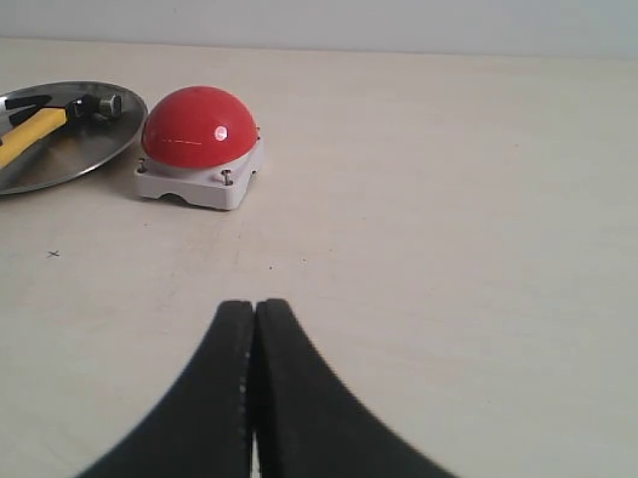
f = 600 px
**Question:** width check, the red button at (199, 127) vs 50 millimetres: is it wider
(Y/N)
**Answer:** Y

